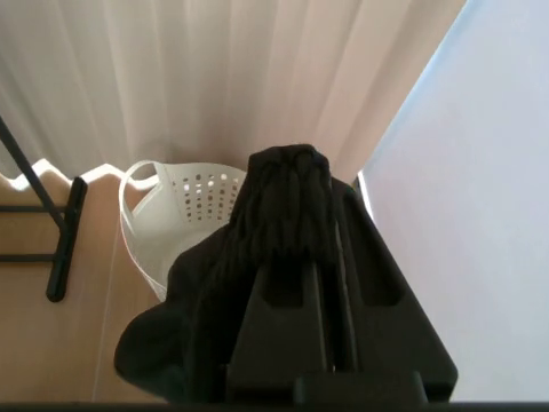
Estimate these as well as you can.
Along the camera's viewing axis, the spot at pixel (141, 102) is 1018 mm out.
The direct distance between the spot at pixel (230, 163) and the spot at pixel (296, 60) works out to 452 mm.
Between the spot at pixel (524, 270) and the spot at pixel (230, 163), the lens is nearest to the spot at pixel (524, 270).
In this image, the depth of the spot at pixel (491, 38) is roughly 759 mm.
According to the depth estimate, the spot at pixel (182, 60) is 905 mm from the camera.
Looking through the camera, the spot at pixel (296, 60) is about 937 mm away.
